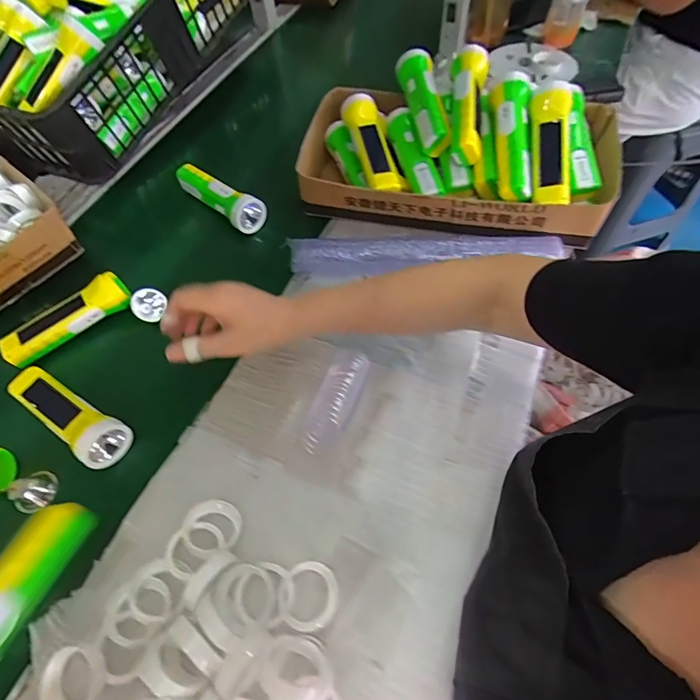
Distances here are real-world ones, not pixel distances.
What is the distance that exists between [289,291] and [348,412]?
8.15 inches

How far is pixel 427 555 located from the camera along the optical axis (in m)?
0.387

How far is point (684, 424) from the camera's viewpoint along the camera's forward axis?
8.31 inches

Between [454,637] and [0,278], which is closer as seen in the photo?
[454,637]

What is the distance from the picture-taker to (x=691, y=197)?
3.195 feet

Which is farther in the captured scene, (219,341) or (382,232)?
(382,232)

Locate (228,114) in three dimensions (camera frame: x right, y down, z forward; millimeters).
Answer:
(-236, -459, 806)

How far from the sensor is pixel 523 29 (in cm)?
62.6

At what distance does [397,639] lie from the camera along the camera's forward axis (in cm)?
35.8

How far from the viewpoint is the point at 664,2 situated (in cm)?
46.7

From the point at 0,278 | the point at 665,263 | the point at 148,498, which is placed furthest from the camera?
the point at 0,278

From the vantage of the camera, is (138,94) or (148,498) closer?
(148,498)

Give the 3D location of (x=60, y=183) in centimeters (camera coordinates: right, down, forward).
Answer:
(-45.0, -25.8, 64.4)

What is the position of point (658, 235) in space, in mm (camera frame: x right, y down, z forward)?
(787, -293, 1058)

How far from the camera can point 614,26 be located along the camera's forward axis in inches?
22.42

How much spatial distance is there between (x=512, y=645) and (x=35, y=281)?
675 millimetres

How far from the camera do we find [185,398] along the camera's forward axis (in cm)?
58.7

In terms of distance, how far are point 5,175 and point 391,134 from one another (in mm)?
562

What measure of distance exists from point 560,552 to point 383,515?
0.204 m

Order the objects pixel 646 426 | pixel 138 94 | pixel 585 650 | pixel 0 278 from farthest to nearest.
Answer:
pixel 138 94, pixel 0 278, pixel 646 426, pixel 585 650

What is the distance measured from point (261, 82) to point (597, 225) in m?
0.711

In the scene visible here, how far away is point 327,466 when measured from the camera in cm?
44.1

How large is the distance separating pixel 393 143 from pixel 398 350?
0.300 meters
